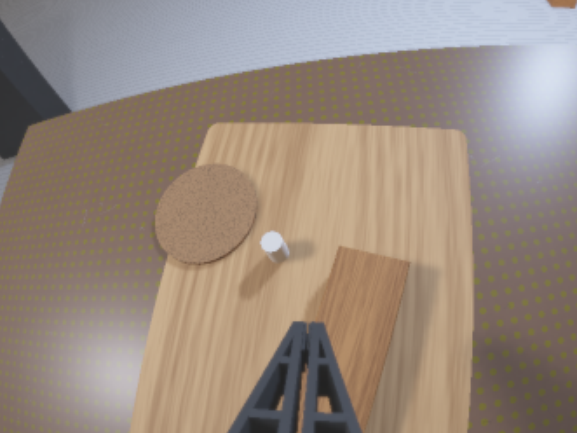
Is it the block at pixel x=359, y=323 or the cap at pixel x=274, y=247 that's closer to the camera? The block
how far apart the coaster at pixel x=206, y=213 and the block at pixel x=359, y=323
Don't use digits. Sixteen centimetres
how far apart the surface at x=387, y=60 and the cap at pixel x=274, y=247
Don't use digits. Twenty-three centimetres
What is the depth value of the coaster at pixel x=206, y=213? Don't use digits. Thirty-two centimetres
